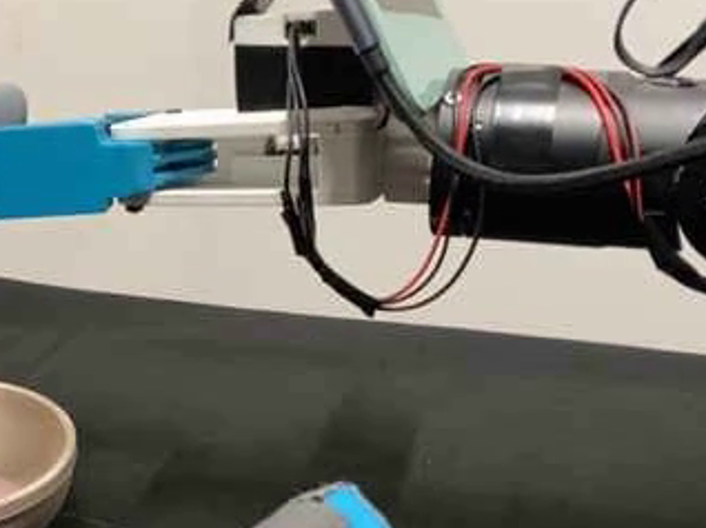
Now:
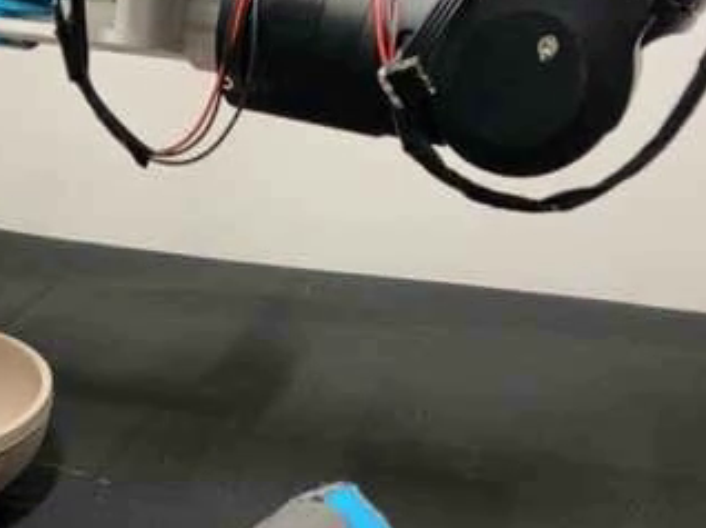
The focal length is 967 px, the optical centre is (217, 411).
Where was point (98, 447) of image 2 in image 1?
[121, 497]
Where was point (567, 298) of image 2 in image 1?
[572, 342]
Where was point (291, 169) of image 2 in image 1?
hidden
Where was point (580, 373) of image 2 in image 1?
[587, 418]
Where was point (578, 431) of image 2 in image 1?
[586, 476]
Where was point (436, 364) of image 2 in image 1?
[446, 411]
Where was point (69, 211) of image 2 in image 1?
[85, 263]
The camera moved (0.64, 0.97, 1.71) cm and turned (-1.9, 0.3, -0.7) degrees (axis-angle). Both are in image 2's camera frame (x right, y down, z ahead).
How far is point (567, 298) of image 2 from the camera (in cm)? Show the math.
Same point in image 1: (572, 342)
Lens distortion: small
Without the rotation = (572, 342) rotated by (1.9, -0.3, 0.7) degrees = (568, 314)
Disparity in y = 314 − 298 = 16 px
Pixels from centre = 314 − 411 = -97 px
Depth = (focal length × move down − pixels from centre × move ahead) ÷ disparity = (967 × 0.97 − (-97) × 1.71) ÷ 16 = (937.99 − (-165.87)) ÷ 16 = 1103.86 ÷ 16 = 69.0 cm
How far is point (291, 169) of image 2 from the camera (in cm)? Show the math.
Same point in image 1: hidden, so can't triangulate
Depth ≈ 72.8 cm
